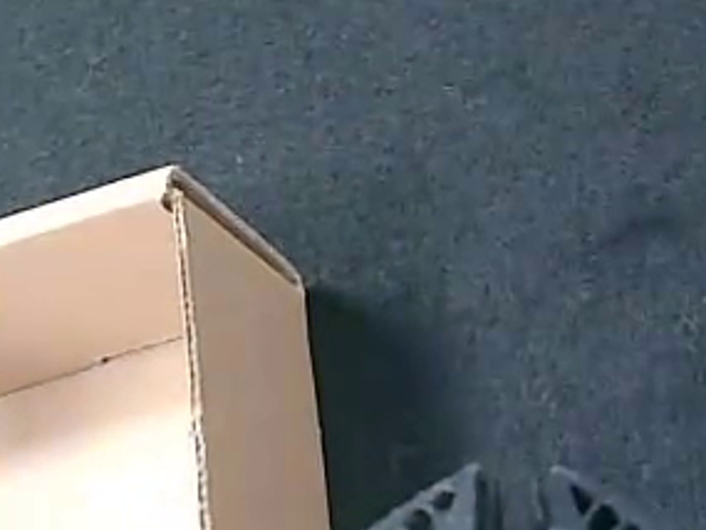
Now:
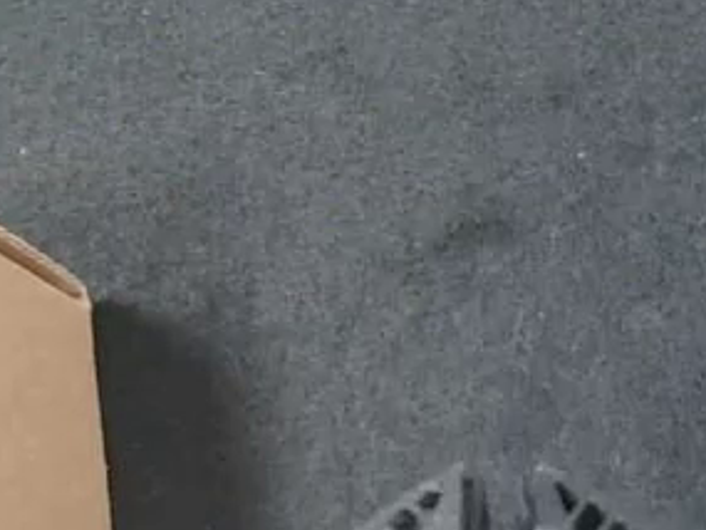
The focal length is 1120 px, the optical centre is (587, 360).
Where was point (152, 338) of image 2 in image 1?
[354, 320]
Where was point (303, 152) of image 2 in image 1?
[487, 158]
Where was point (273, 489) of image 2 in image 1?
[464, 453]
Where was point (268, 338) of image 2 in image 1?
[459, 321]
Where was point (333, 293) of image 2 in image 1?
[515, 282]
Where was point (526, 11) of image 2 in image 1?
[687, 29]
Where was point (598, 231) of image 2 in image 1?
out of view
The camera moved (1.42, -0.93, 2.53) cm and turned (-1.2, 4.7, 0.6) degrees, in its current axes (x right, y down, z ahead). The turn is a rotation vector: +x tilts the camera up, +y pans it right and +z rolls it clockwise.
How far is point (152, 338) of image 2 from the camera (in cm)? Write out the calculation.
In image 1: (354, 320)
Lens distortion: small
Without the rotation = (354, 320) rotated by (1.2, -4.7, -0.6) degrees = (255, 298)
Shift in x = 255 - 152 = 103 px
Pixels from centre = 255 - 587 = -332 px
Depth = (focal length · move right - pixels from centre · move ahead) / shift = (1120 · 1.42 - (-332) · 2.53) / 103 = (1590.4 - (-839.96)) / 103 = 2430.36 / 103 = 23.6 cm
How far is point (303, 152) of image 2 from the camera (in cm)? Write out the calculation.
In image 1: (487, 158)
Lens distortion: small
Without the rotation = (487, 158) rotated by (1.2, -4.7, -0.6) degrees = (391, 133)
Shift in x = 391 - 303 = 88 px
Pixels from centre = 391 - 587 = -196 px
Depth = (focal length · move right - pixels from centre · move ahead) / shift = (1120 · 1.42 - (-196) · 2.53) / 88 = (1590.4 - (-495.88)) / 88 = 2086.28 / 88 = 23.7 cm
